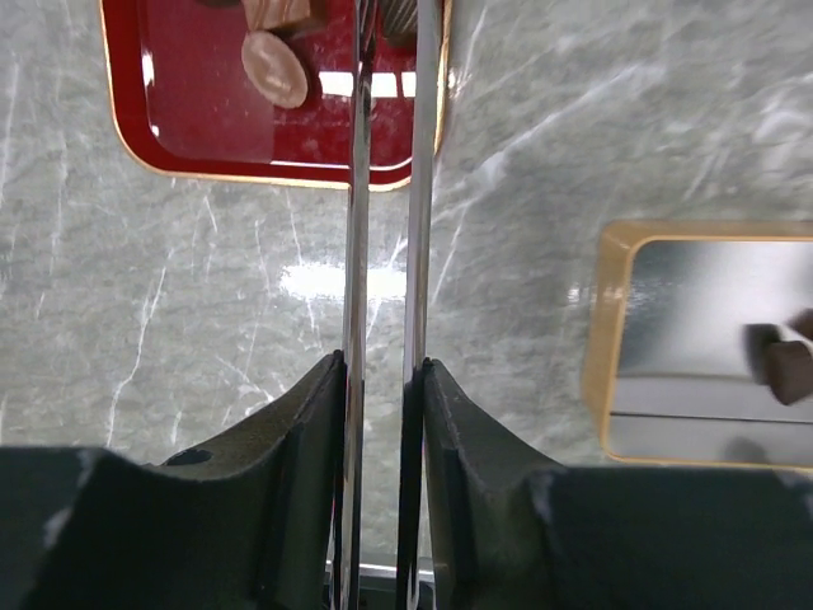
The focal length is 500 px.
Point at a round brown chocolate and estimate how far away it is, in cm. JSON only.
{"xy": [275, 70], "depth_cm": 23.4}
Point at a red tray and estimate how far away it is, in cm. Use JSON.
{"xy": [191, 117], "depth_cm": 26.4}
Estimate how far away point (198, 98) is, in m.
0.261
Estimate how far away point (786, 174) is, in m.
0.244
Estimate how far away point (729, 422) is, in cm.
28.7
